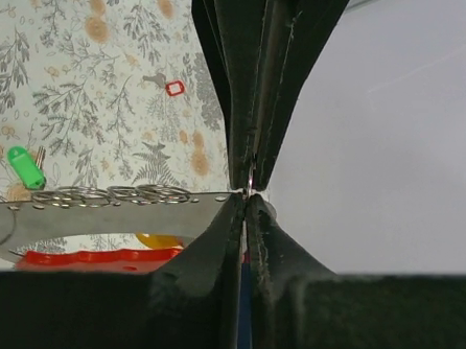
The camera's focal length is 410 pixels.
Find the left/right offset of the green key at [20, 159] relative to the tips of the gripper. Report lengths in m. My estimate is 0.241 m to the left.
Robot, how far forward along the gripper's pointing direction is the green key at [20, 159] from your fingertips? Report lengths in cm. It's 18.6 cm.
